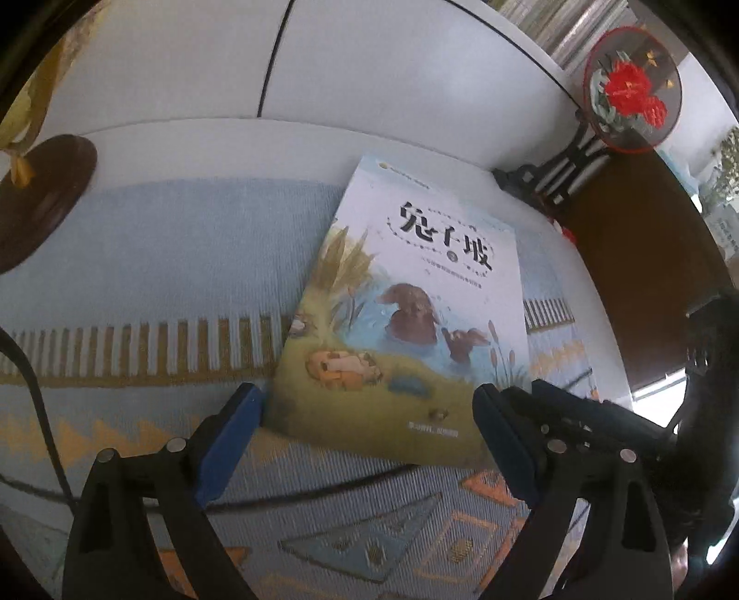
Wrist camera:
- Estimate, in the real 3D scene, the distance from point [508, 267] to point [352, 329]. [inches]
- 6.3 inches
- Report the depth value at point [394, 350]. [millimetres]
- 147 millimetres
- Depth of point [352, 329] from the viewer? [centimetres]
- 14.3 centimetres
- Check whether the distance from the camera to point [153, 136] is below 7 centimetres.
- no
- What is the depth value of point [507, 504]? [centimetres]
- 13.3 centimetres
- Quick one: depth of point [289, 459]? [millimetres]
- 108 millimetres
